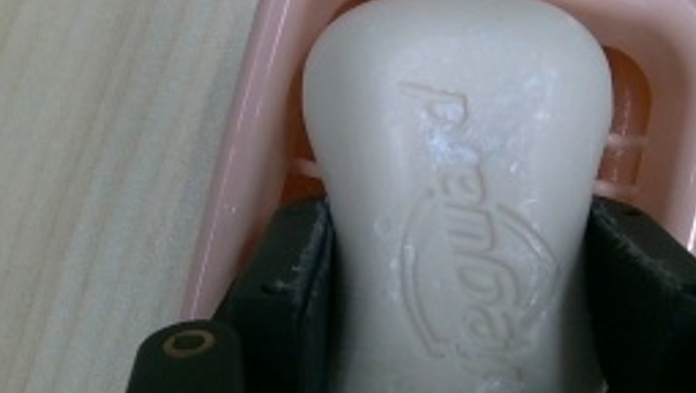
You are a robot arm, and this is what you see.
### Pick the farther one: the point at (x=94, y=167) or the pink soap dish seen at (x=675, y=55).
The point at (x=94, y=167)

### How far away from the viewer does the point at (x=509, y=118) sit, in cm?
7.4 cm

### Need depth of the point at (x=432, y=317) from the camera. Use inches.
2.8 in

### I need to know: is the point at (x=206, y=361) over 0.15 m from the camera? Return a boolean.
False

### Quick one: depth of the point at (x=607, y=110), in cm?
8.0 cm

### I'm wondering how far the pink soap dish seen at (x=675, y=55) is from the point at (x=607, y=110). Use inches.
1.2 in

